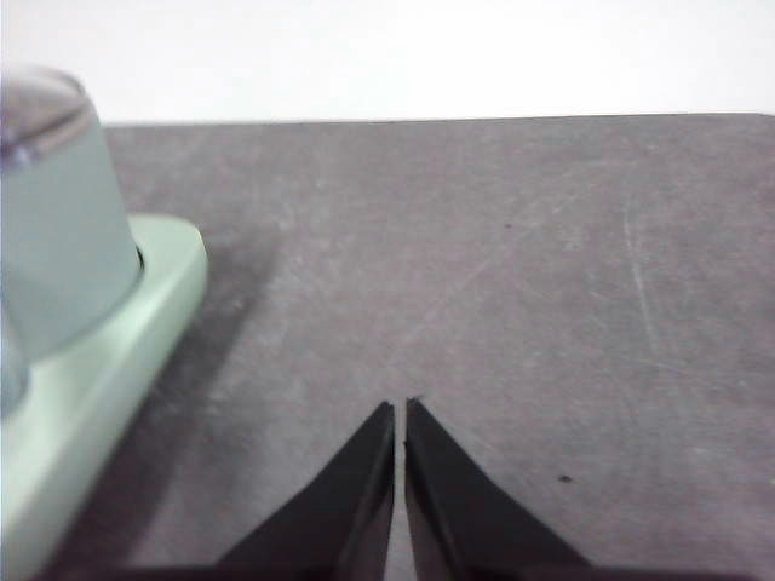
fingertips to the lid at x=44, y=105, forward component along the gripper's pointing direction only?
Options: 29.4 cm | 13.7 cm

13.7 cm

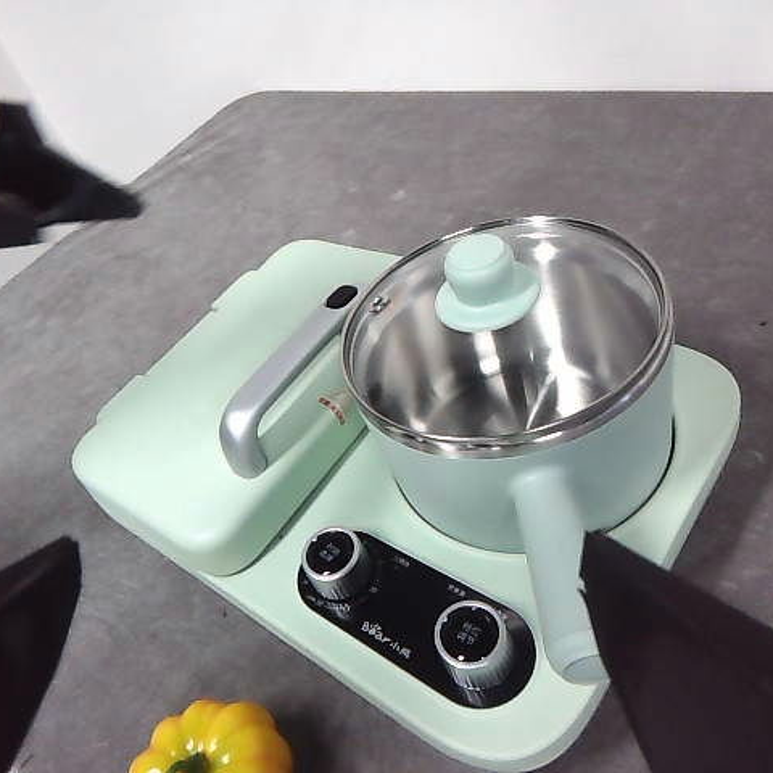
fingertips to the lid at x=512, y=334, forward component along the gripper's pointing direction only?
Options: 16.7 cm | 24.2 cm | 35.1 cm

24.2 cm

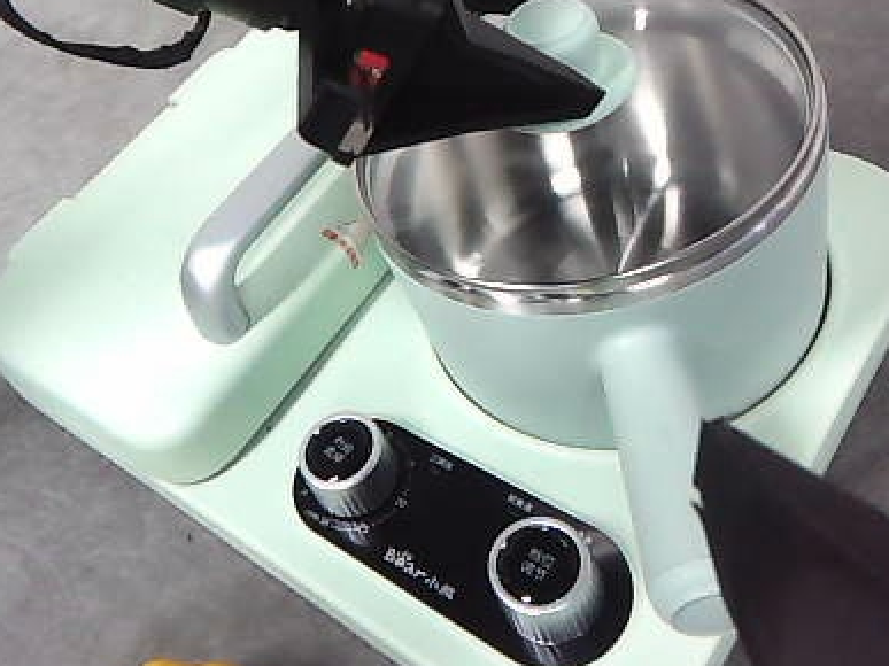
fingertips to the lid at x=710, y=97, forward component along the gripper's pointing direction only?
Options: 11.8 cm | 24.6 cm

24.6 cm

